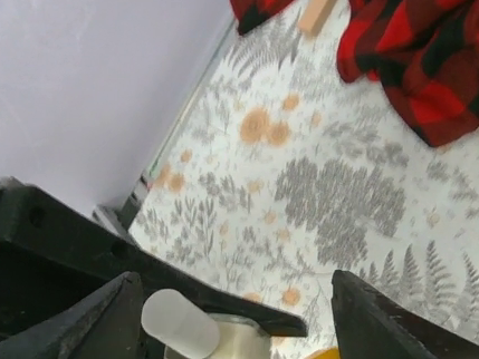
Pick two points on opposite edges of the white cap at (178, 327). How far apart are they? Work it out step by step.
Actual size ≈ 1.6 cm
Opposite edges: (165, 344), (196, 306)
Apparent size = sqrt((196 - 165)^2 + (344 - 306)^2) = 49 px
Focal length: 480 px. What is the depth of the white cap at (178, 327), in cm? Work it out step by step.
Depth = focal length * actual size / apparent size = 480 * 1.6 / 49 = 15.7 cm
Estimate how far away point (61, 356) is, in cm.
8.6
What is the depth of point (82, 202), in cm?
76.0
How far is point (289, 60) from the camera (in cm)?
57.0
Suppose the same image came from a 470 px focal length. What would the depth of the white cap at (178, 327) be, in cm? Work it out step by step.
Depth = focal length * actual size / apparent size = 470 * 1.6 / 49 = 15.3 cm
